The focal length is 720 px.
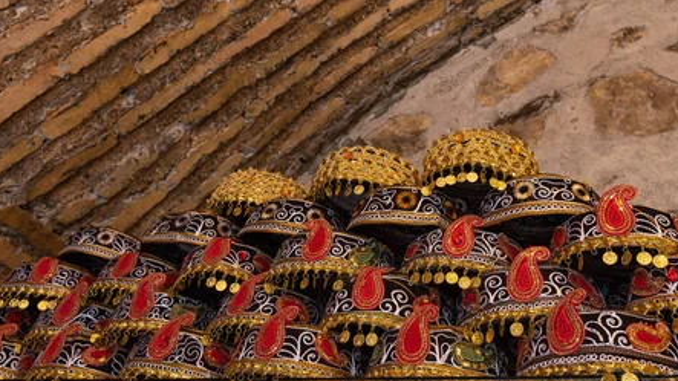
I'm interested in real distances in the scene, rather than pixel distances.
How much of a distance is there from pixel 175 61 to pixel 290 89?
51cm

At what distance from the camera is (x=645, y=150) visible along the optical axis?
2201mm

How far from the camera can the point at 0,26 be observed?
212cm

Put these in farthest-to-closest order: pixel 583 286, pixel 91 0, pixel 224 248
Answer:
pixel 91 0 → pixel 224 248 → pixel 583 286

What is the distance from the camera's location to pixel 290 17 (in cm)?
257

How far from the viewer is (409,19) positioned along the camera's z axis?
283 cm

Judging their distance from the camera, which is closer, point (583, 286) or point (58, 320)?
point (583, 286)

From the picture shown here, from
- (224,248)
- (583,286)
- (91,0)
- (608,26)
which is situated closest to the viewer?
(583,286)

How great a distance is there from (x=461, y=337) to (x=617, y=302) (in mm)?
364

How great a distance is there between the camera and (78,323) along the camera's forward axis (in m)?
1.77

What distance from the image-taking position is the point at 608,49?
259 centimetres

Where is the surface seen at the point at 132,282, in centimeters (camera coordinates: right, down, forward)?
(-50, 23, 178)

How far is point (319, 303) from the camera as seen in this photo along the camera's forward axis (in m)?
1.62

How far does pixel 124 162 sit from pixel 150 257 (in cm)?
86

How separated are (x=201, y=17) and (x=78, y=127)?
54cm

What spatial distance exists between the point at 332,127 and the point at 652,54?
50.7 inches

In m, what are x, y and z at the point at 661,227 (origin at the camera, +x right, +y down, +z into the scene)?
(0.58, 0.07, 1.26)

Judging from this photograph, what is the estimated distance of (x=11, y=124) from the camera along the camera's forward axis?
2293mm

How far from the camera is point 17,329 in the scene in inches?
75.8

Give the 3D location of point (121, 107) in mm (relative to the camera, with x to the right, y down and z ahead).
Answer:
(-729, -277, 2467)

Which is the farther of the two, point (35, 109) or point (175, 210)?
point (175, 210)

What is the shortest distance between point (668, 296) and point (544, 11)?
2.02 meters

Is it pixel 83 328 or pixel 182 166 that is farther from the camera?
pixel 182 166
